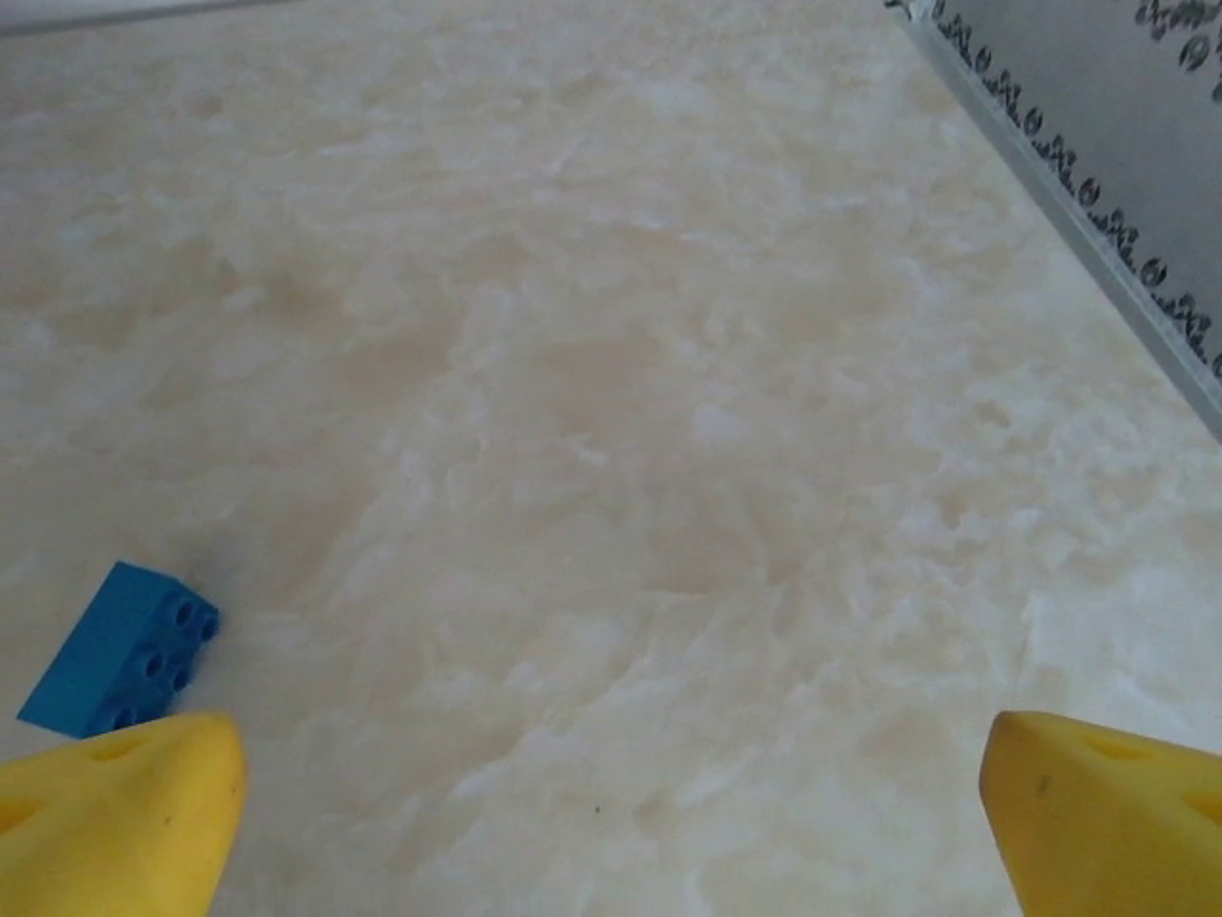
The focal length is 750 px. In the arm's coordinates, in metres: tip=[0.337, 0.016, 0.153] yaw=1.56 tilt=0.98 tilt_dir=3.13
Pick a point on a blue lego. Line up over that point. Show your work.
Blue lego: pixel (121, 669)
Where the gripper would land: (616, 837)
Offset right in the image: about -0.137 m
Offset up in the image: about 0.040 m
Image right, in the arm's axes = (cos(yaw), sin(yaw)) = (cos(1.56), sin(1.56)) = (0.011, 1.000)
Image up, in the arm's axes = (-sin(yaw), cos(yaw)) = (-1.000, 0.011)
Move = offset right * image right + offset up * image up = -0.137 * (0.011, 1.000) + 0.040 * (-1.000, 0.011) = (-0.042, -0.137) m
Goal = tip + move = (0.337, 0.016) + (-0.042, -0.137) = (0.295, -0.121) m
Length of the move = sqrt((-0.042)^2 + (-0.137)^2) = 0.143 m
Lined up before the move (within 0.02 m)? 0.143 >= 0.02, so no
